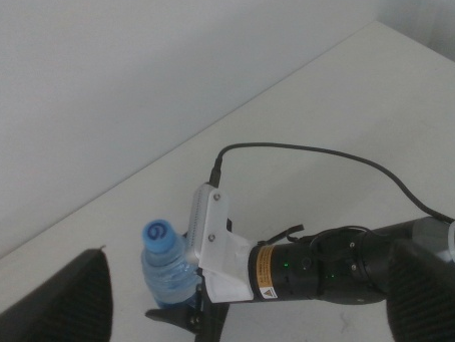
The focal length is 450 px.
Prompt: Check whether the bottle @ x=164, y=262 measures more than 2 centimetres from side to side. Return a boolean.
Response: true

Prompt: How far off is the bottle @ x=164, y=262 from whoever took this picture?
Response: 43.9 centimetres

